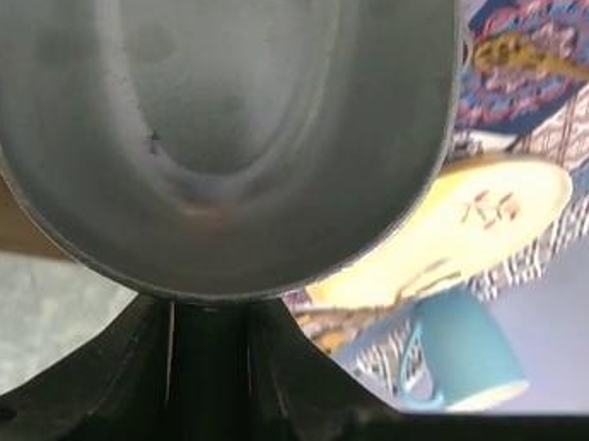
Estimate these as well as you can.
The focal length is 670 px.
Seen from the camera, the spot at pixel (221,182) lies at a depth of twelve centimetres.
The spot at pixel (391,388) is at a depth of eighty-three centimetres.
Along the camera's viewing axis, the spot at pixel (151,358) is ten centimetres out.
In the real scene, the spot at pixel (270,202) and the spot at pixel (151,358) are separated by four centimetres, point to point.
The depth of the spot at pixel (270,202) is twelve centimetres.
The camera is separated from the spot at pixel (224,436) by eleven centimetres.
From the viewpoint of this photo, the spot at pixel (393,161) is eleven centimetres away.
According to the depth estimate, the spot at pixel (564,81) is forty centimetres from the camera.
